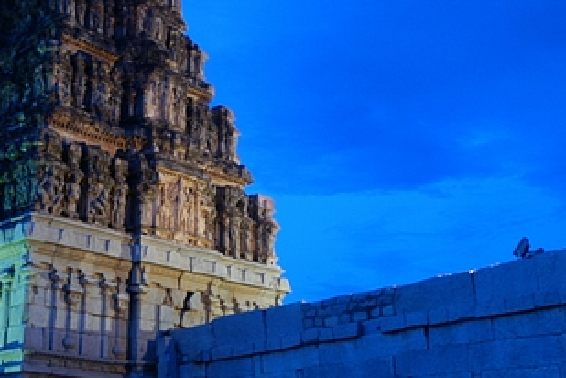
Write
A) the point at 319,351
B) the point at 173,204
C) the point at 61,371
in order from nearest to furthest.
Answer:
the point at 319,351
the point at 61,371
the point at 173,204

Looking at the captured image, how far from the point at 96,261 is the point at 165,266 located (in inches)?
72.9

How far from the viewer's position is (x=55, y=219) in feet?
64.5

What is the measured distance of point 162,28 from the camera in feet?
84.1

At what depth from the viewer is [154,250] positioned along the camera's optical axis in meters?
21.3

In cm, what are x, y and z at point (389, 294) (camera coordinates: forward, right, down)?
(1523, 176, 176)

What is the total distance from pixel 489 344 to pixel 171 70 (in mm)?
13756

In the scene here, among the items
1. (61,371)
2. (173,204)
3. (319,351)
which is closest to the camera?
(319,351)

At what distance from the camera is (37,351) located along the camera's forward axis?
18710mm

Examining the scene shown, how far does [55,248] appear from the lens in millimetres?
19611

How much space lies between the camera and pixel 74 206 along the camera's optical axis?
2042 cm

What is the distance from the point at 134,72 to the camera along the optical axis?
78.1 ft

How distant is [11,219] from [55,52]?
4.70 m

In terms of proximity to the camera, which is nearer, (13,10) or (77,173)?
(77,173)

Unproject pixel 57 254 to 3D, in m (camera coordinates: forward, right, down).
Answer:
(19.69, -4.99, 1.44)

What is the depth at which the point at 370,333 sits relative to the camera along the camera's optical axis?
15259 millimetres

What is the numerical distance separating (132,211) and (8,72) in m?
5.33

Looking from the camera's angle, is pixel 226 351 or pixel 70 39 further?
pixel 70 39

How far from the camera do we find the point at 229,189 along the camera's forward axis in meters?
24.2

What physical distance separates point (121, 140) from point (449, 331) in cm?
1133

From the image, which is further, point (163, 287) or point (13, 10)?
point (13, 10)

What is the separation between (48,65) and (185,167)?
431 centimetres

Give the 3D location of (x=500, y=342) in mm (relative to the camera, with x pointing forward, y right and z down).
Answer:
(13387, 3166, 2227)
